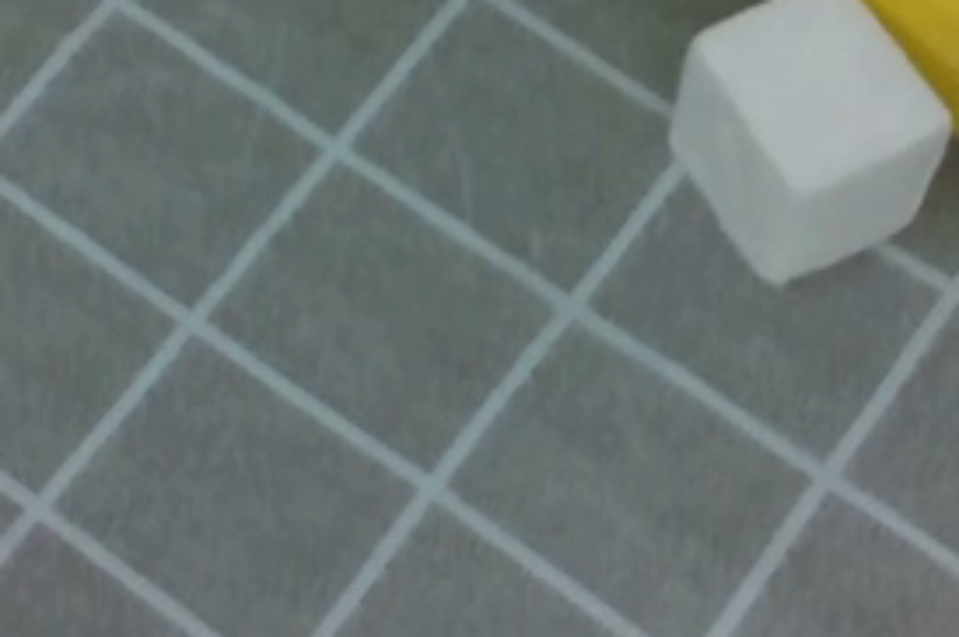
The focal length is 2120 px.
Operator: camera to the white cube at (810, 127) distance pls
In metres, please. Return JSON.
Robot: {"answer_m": 0.329}
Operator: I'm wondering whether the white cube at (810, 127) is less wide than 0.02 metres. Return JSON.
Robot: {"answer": false}
